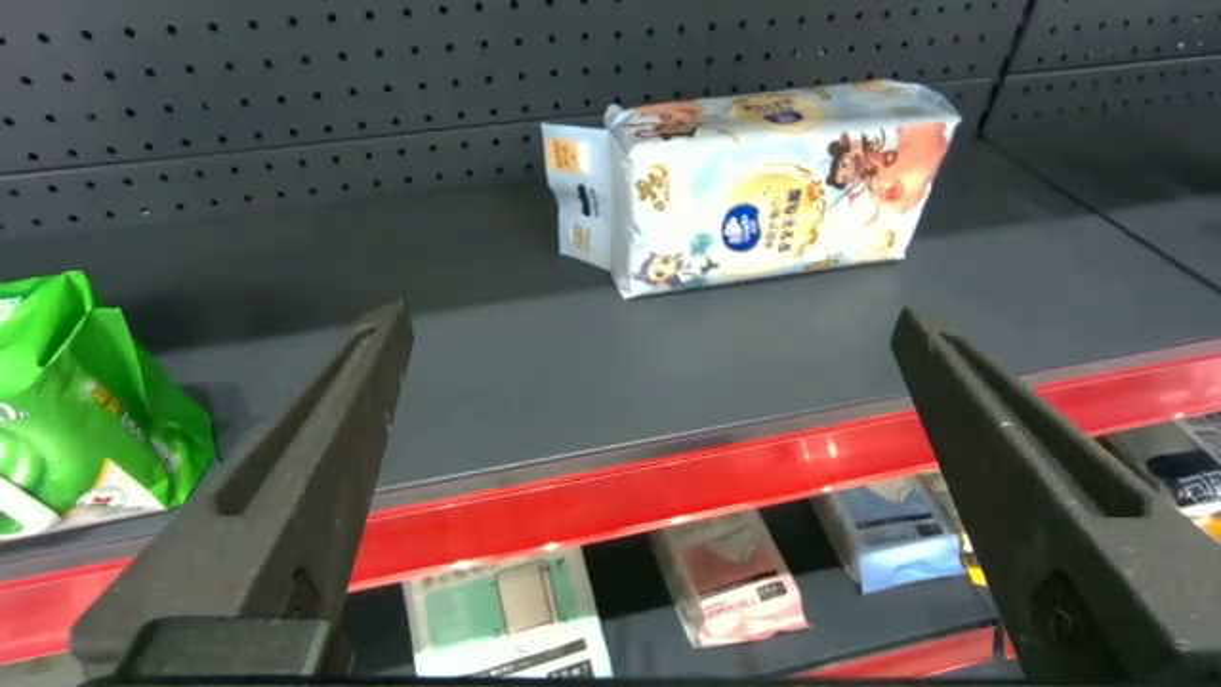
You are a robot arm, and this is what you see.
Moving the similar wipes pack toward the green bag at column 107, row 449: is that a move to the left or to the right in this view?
left
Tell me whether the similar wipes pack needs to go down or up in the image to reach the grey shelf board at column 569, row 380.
down
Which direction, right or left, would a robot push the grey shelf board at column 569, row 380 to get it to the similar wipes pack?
right
